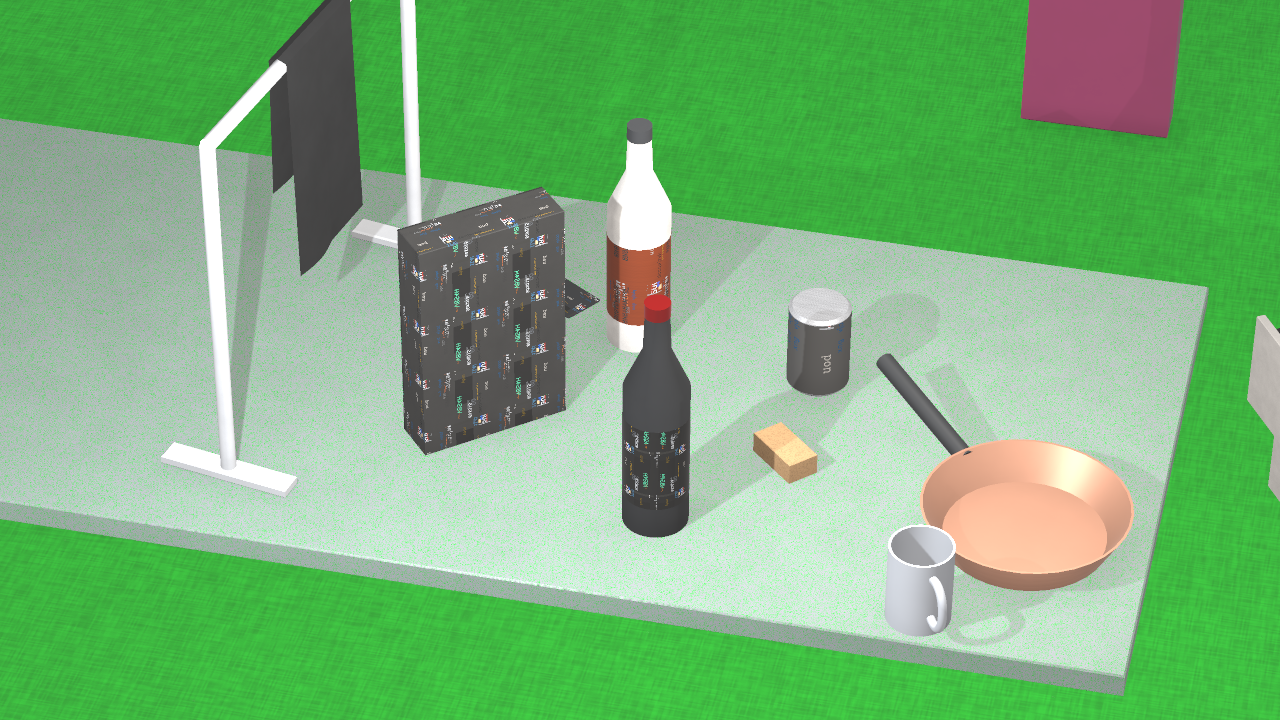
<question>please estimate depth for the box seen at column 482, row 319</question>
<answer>I'd estimate 15.7 feet.</answer>
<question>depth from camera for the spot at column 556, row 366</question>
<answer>16.0 feet from the camera.</answer>
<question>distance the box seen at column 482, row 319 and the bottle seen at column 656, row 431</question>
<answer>About 0.9 feet apart.</answer>
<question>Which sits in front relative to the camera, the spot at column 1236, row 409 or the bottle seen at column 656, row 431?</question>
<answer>The bottle seen at column 656, row 431.</answer>
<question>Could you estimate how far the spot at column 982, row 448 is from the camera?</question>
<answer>The depth is 15.7 feet.</answer>
